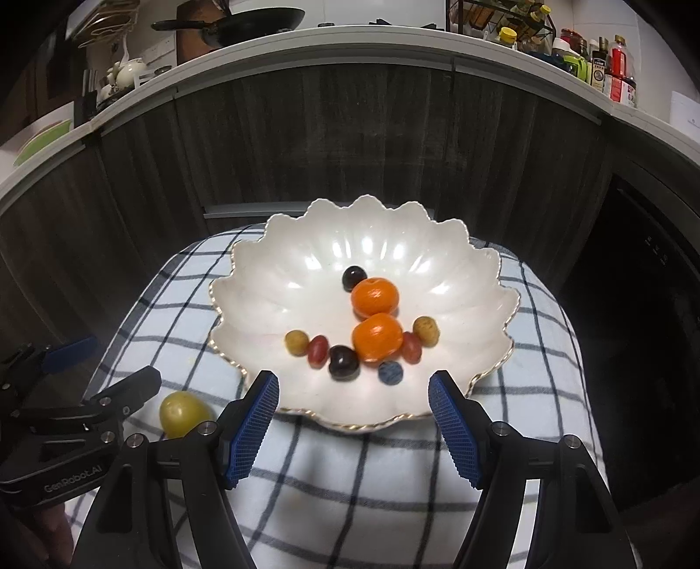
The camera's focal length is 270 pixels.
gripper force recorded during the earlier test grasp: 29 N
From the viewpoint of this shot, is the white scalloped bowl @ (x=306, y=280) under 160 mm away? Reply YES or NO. NO
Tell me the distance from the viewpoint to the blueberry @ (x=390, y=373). 222 mm
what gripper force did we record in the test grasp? 29 N
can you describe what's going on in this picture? a gripper with blue ridged pads is reaching toward a shiny scalloped bowl holding a few small fruits, set on a checked cloth. another gripper is at the left next to a round green fruit. behind it all is a kitchen counter with a pan and some bottles on it.
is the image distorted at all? yeah, it has a wide fisheye look, with the counter curving across the top and dark corners.
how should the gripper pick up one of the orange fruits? close the jaws gently around its sides so it doesn't get squashed, and watch out for the other fruit touching it.
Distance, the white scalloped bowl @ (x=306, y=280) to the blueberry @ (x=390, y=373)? 155 mm
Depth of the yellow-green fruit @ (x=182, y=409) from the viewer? 170 mm
